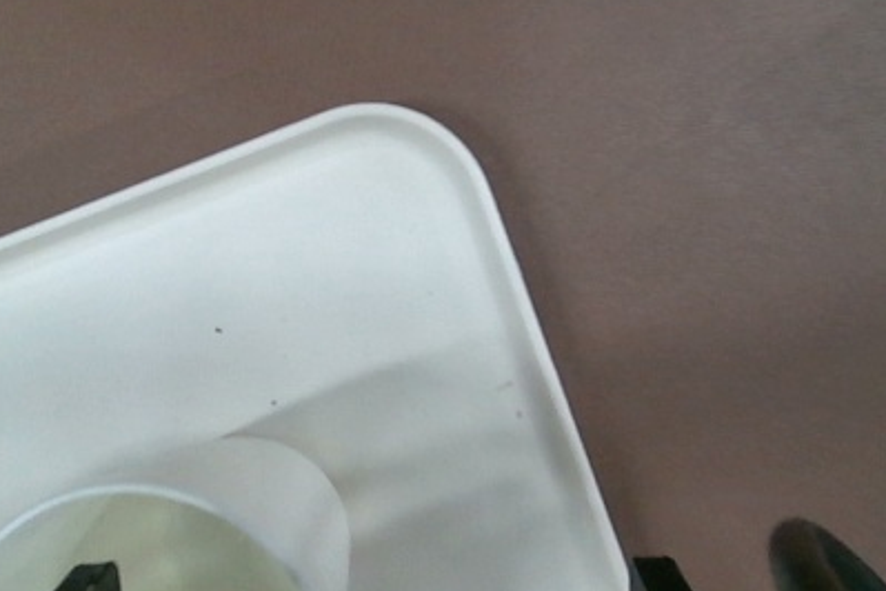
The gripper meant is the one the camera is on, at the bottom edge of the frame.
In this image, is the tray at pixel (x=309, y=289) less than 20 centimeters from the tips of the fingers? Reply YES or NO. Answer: YES
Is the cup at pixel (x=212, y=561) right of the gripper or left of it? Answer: Going by the photo, left.
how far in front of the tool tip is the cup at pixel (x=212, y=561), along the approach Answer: About 2.8 inches along the axis.
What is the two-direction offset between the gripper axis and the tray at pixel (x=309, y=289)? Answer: Move the gripper 0.9 inches left and 1.7 inches up.
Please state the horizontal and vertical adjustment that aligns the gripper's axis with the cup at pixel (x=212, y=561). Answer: To line the gripper up with the cup at pixel (x=212, y=561) in its own frame, it should move 2.0 inches left and 1.3 inches down.
